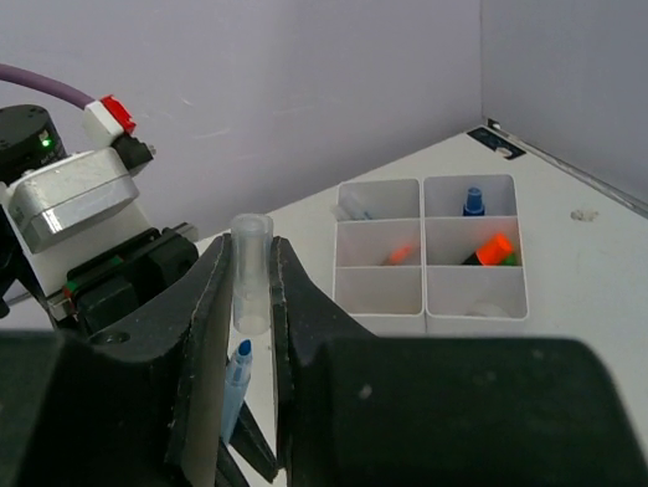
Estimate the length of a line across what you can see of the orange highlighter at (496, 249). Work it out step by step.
Actual size ≈ 4.0 cm
Edges: (477, 265), (508, 240)
Size in pixels = √((508 - 477)² + (265 - 240)²) = 40 px
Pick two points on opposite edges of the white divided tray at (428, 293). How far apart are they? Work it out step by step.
Actual size ≈ 19.3 cm
Edges: (335, 256), (521, 254)
Size in pixels = √((521 - 335)² + (256 - 254)²) = 186 px
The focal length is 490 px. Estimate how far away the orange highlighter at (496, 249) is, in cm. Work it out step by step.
Distance from the camera = focal length · actual size / size in pixels = 490 · 4.0 / 40 = 49.0 cm
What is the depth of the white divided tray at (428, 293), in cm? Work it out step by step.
Distance from the camera = focal length · actual size / size in pixels = 490 · 19.3 / 186 = 50.8 cm
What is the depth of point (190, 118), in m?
0.724
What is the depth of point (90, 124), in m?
0.209
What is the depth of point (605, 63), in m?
0.614
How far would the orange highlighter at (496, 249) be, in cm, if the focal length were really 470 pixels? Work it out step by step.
Distance from the camera = focal length · actual size / size in pixels = 470 · 4.0 / 40 = 47.0 cm
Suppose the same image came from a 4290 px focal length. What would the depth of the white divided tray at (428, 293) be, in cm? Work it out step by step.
Distance from the camera = focal length · actual size / size in pixels = 4290 · 19.3 / 186 = 445.1 cm
